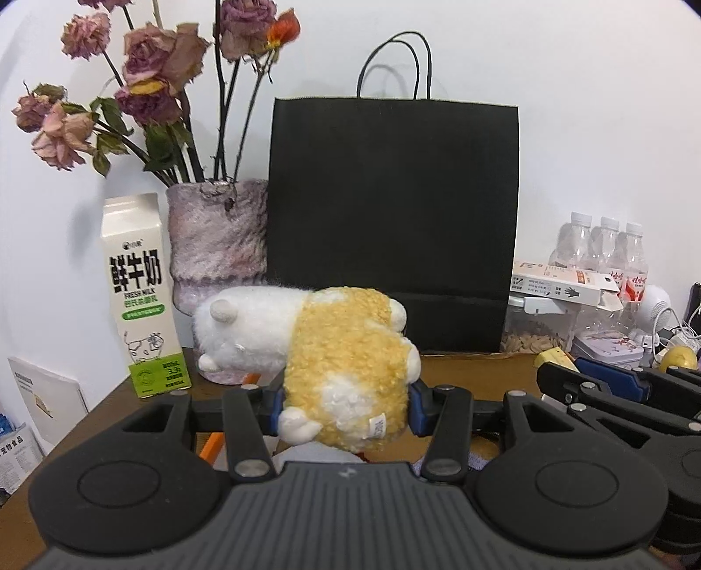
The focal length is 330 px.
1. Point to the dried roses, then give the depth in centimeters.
(149, 65), 18cm
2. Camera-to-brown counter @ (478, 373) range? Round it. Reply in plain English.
The distance from the camera to the brown counter @ (478, 373) is 32cm.
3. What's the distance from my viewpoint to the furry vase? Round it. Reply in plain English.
Measured from the camera, the furry vase is 32cm away.
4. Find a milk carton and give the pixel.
(140, 297)
